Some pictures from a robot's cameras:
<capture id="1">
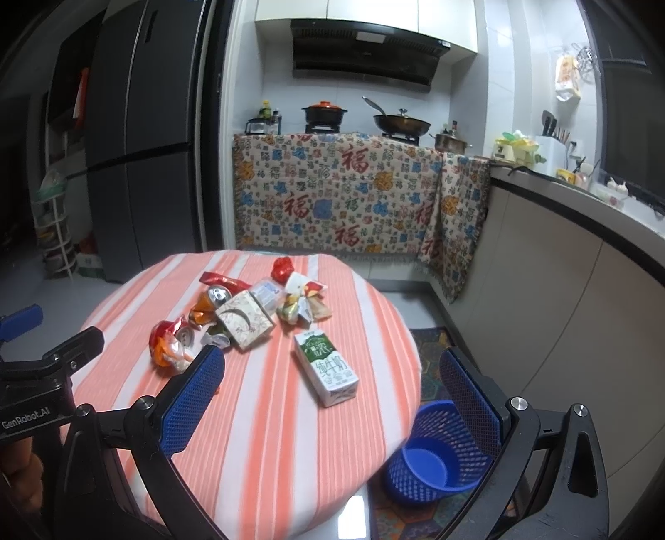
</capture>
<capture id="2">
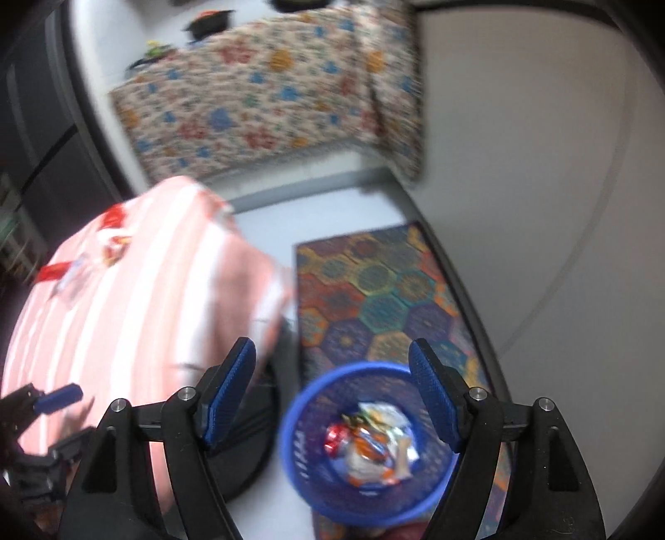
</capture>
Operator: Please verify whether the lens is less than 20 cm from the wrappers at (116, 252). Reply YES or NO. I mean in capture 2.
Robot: NO
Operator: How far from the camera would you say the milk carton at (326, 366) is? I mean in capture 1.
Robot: 31.7 cm
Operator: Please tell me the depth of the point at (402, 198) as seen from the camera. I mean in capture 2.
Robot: 100.5 cm
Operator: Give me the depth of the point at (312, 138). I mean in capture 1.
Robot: 93.8 cm
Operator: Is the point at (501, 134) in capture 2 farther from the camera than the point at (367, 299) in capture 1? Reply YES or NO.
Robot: NO
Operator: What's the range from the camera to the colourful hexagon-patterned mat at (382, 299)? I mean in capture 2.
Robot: 71.1 cm
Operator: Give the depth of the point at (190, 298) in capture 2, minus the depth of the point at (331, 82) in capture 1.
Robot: -100.4 cm
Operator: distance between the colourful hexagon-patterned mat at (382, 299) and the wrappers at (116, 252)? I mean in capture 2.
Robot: 64.1 cm
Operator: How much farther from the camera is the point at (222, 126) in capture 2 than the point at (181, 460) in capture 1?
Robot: 53.9 cm
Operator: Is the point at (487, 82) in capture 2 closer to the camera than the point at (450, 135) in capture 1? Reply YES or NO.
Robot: YES
